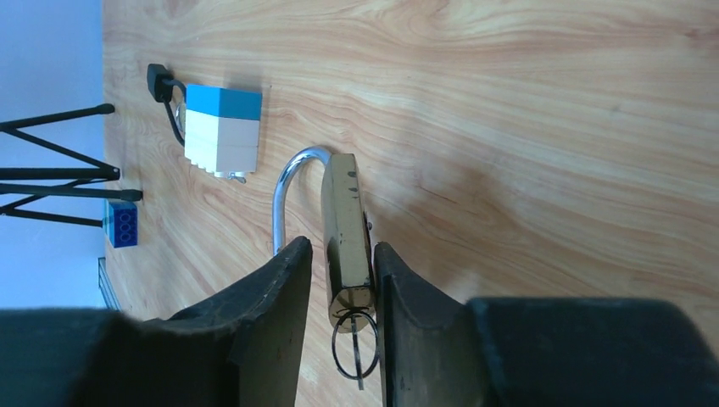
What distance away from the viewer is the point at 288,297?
106 millimetres

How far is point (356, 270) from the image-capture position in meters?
0.119

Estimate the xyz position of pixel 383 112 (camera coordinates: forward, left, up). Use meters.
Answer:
(0.179, -0.014, 0.044)

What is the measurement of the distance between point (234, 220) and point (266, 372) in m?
0.241

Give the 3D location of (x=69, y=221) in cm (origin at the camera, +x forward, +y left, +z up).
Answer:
(62.7, 49.8, -3.5)

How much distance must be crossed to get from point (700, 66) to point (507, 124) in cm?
5.3

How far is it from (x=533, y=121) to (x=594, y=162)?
0.080ft

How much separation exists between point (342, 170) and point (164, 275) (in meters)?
0.421

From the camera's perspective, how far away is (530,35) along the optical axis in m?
0.127

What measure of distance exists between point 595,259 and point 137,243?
62.4 centimetres

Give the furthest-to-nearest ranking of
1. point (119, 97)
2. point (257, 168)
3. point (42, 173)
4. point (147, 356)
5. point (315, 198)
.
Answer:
point (119, 97)
point (42, 173)
point (257, 168)
point (315, 198)
point (147, 356)

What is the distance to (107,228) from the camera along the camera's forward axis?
0.587 metres

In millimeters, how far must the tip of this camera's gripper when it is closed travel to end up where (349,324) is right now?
35

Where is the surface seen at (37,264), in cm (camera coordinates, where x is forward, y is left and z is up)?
(79.4, 70.2, -13.8)

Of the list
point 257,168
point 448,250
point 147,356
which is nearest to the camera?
point 147,356

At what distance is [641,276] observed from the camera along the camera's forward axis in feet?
0.354

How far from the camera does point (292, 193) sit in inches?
9.48

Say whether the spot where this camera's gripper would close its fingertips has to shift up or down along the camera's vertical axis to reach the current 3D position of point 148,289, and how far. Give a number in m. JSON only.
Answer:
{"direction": "down", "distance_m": 0.114}

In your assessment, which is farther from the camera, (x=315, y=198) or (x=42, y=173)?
(x=42, y=173)

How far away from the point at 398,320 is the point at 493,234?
0.087 m

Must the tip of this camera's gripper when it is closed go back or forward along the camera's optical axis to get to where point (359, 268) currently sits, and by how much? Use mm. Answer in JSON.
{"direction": "back", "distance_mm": 29}

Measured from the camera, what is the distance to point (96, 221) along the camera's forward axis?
2.165ft

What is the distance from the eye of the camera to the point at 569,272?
0.122 meters

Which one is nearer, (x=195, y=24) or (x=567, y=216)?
(x=567, y=216)

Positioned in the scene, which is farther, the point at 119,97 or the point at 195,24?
the point at 119,97

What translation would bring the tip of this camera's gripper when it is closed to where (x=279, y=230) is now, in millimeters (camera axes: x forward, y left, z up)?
(92, 45, -1)

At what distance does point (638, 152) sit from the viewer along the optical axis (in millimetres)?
107
